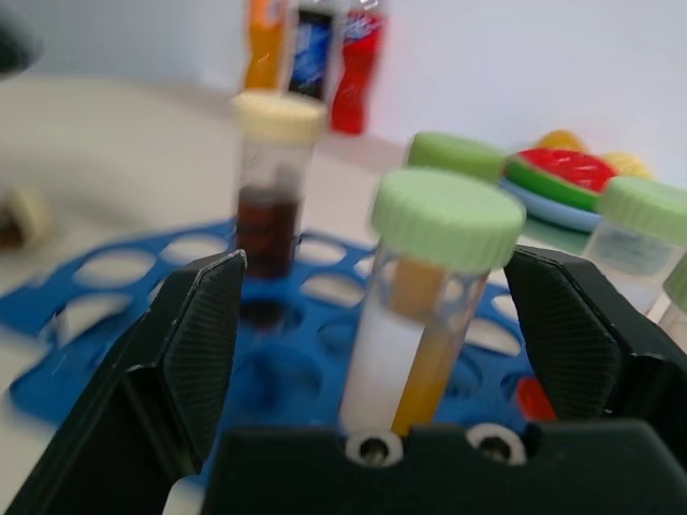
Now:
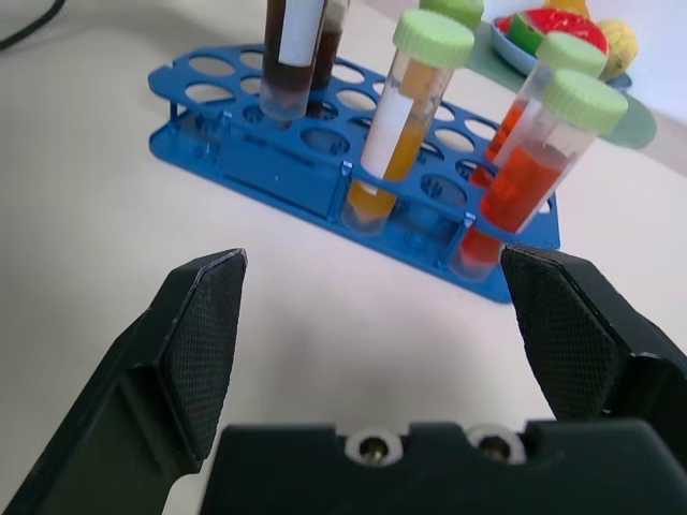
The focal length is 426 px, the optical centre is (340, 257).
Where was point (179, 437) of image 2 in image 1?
on the gripper
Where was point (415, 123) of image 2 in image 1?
[430, 365]
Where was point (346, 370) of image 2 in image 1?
out of view
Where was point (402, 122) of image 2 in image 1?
[405, 369]
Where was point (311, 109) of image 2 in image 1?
[264, 317]
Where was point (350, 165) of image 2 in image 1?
hidden
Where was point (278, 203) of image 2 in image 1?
hidden
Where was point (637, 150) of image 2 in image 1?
out of view
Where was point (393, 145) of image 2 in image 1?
[394, 402]
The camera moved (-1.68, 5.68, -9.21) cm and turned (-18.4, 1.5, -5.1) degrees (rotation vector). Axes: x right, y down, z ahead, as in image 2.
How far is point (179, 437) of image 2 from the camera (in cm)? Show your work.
Match in image 1: it moves with the camera, so can't triangulate
Depth: about 6.8 cm
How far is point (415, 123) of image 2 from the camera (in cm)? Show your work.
Match in image 1: (430, 365)
Lens distortion: small
Corrected for the turn = (430, 365) rotated by (18.4, -1.5, 5.1) degrees = (412, 233)
Disparity in y = 233 - 123 = 110 px
Pixels from centre = 233 - 257 = -24 px
Depth = (focal length * move down - pixels from centre * move ahead) / disparity = (426 * 5.68 - (-24) * (-9.21)) / 110 = (2419.68 - 221.04) / 110 = 2198.64 / 110 = 20.0 cm
